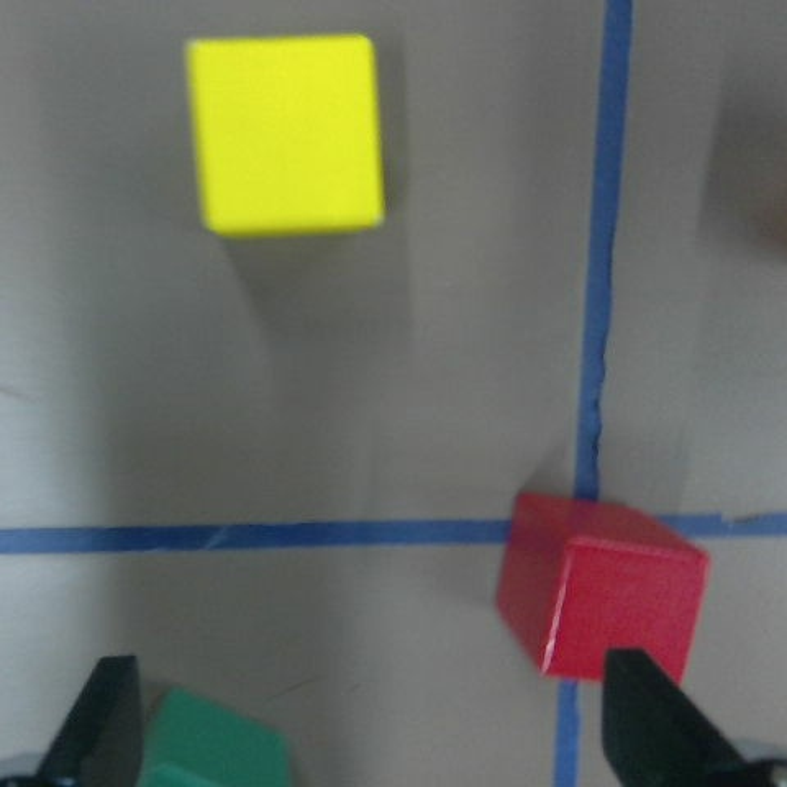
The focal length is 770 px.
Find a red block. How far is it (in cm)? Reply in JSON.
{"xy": [599, 577], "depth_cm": 27.0}
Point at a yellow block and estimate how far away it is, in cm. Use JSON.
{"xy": [286, 107], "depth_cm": 23.0}
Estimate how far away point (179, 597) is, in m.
0.312
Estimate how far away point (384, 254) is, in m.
0.289
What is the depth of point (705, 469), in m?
0.320
